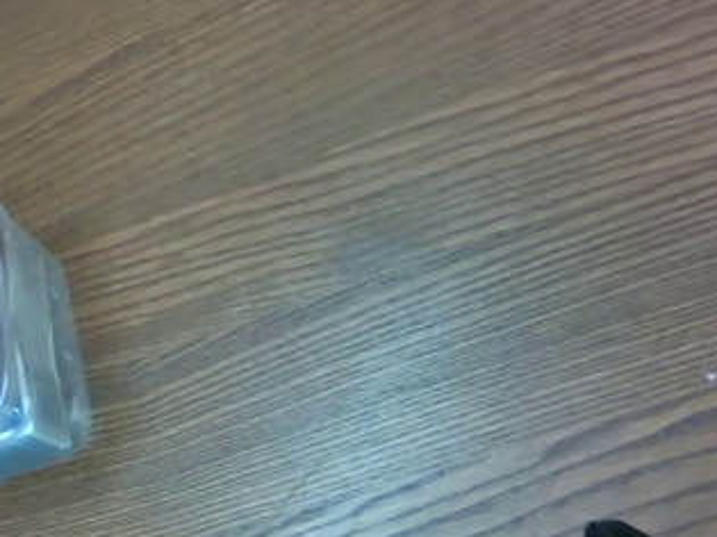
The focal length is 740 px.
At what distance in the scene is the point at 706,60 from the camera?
0.37m

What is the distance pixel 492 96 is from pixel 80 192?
22.2 centimetres

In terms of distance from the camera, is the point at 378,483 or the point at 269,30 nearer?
the point at 378,483

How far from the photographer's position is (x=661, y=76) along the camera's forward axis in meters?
0.38

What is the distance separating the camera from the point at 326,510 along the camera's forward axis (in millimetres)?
320

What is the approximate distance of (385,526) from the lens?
31.5 cm

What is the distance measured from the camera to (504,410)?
0.33 meters

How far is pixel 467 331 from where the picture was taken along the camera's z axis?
342mm

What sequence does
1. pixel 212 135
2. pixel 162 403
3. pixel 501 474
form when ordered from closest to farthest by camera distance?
pixel 501 474 < pixel 162 403 < pixel 212 135

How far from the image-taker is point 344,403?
0.34 meters

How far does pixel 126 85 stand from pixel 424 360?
0.770 feet

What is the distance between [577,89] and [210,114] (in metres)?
0.18

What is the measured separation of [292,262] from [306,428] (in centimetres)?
8.2

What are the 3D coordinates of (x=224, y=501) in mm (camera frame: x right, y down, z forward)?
(-60, 105, 325)

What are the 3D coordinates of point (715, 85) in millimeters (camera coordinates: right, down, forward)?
(156, -82, 370)

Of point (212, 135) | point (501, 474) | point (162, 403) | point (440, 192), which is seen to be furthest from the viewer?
point (212, 135)

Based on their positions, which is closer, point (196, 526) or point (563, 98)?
point (196, 526)

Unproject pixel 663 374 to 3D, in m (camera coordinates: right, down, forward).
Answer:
(0.120, 0.043, 0.325)

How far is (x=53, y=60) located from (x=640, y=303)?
0.35 metres

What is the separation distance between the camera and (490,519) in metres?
0.31

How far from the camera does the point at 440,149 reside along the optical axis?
1.235 feet

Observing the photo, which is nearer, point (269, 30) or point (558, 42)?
point (558, 42)

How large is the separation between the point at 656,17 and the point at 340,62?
0.493ft
